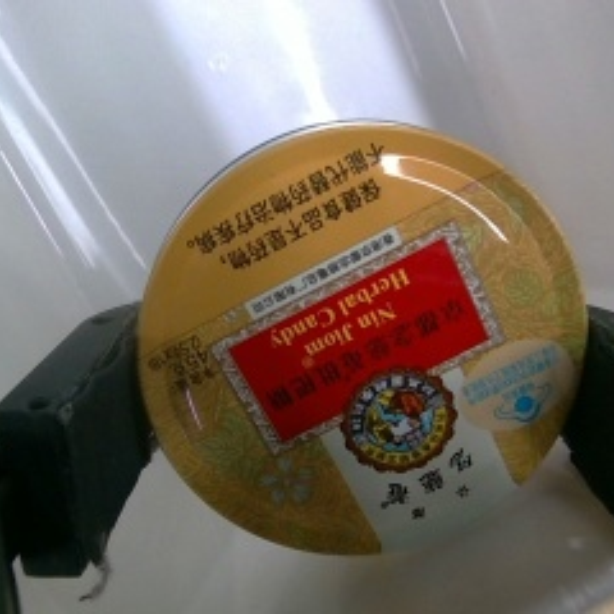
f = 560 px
- How broad is the round yellow candy tin?
A: 0.028 meters
B: 0.061 meters
C: 0.006 meters
D: 0.013 meters
- B: 0.061 meters
